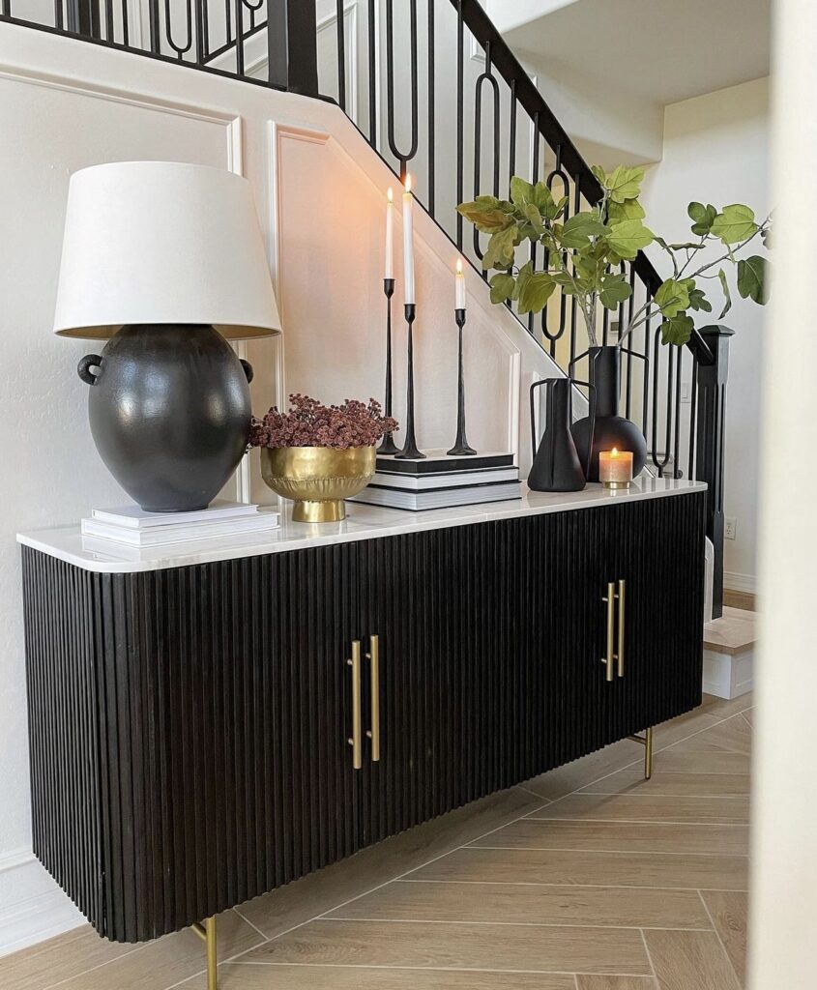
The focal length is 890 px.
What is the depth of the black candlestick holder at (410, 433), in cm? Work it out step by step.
Edges: (410, 303), (409, 460)
Physical size ~ 35.5 cm
Apparent size = sqrt((410 - 409)**2 + (460 - 303)**2) = 157 px
Depth = focal length * physical size / apparent size = 890 * 35.5 / 157 = 201.2 cm
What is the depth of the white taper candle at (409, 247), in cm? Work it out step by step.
Edges: (407, 174), (409, 305)
Physical size ~ 29.4 cm
Apparent size = sqrt((409 - 407)**2 + (305 - 174)**2) = 131 px
Depth = focal length * physical size / apparent size = 890 * 29.4 / 131 = 199.7 cm
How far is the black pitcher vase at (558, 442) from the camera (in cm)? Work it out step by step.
Edges: (555, 377), (555, 493)
Physical size ~ 29.8 cm
Apparent size = 493 - 377 = 116 px
Depth = focal length * physical size / apparent size = 890 * 29.8 / 116 = 228.6 cm
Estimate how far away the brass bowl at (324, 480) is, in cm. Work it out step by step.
Edges: (260, 472), (374, 472)
Physical size ~ 21.8 cm
Apparent size = 374 - 260 = 114 px
Depth = focal length * physical size / apparent size = 890 * 21.8 / 114 = 170.2 cm
